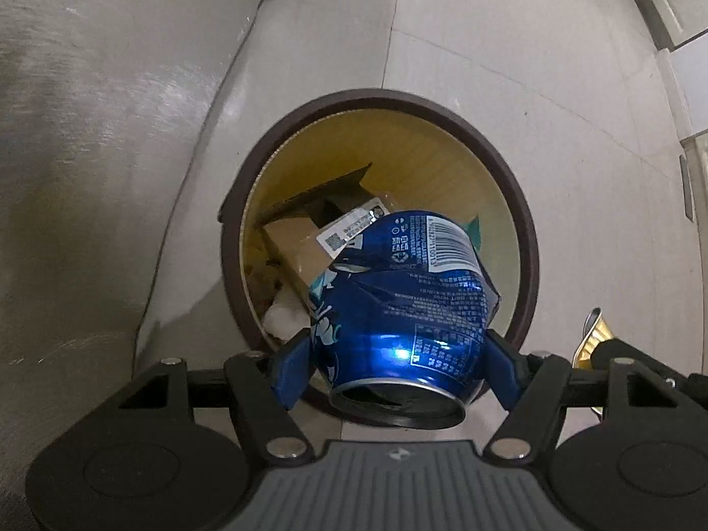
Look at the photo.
Query: The crushed blue can at pixel (405, 309) width?
Result: roughly 68 millimeters
Query: In terms of distance to the camera, which is greater: the crushed blue can at pixel (405, 309) or the open bin at pixel (379, 100)?
Result: the open bin
Query: The cardboard box at pixel (298, 239) or the pale sofa at pixel (94, 106): which one is nearer the camera?
Result: the pale sofa
